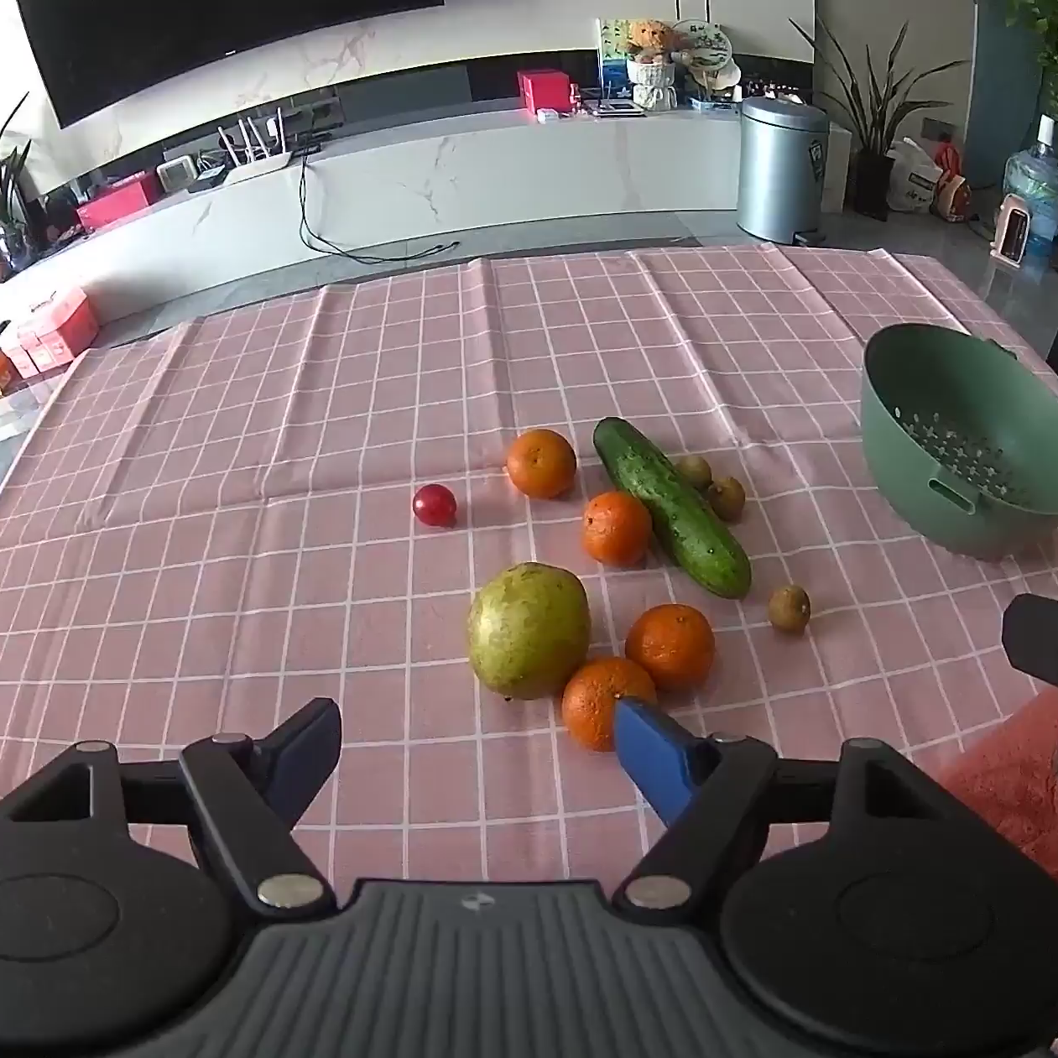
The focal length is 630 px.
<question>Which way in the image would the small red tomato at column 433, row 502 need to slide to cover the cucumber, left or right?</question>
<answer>right</answer>
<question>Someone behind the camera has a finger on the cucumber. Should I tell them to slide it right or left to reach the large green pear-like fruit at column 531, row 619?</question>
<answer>left</answer>
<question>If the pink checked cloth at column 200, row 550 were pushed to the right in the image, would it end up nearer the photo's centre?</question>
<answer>yes</answer>
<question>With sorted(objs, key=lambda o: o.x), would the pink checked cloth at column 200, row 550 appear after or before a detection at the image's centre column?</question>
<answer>before</answer>
